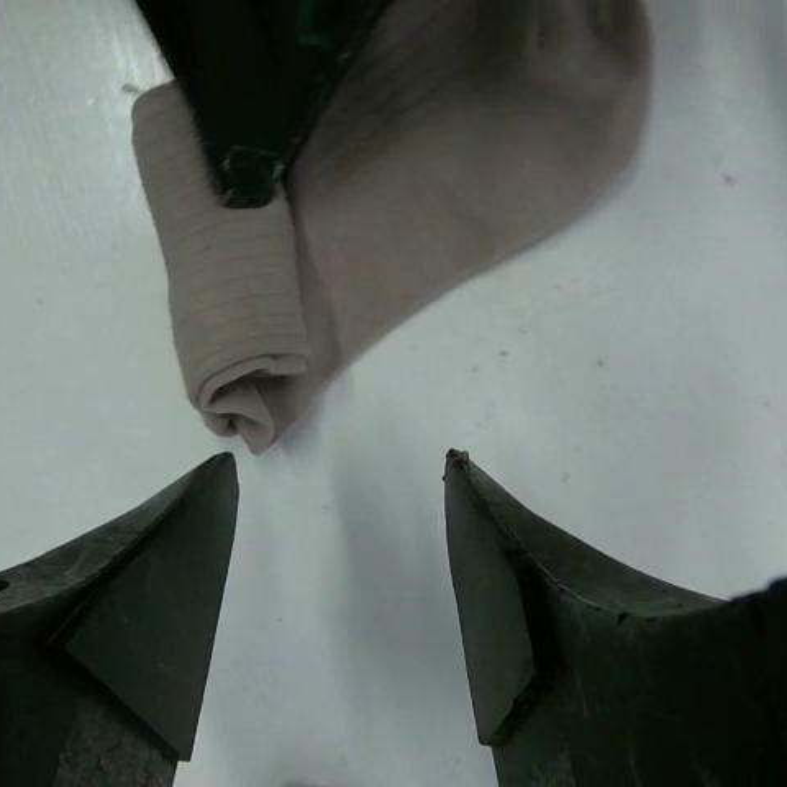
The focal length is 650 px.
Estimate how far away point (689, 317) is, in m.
0.205
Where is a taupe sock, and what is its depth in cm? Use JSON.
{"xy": [481, 122], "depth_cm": 19.5}
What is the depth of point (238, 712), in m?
0.235
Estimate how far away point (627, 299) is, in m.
0.204
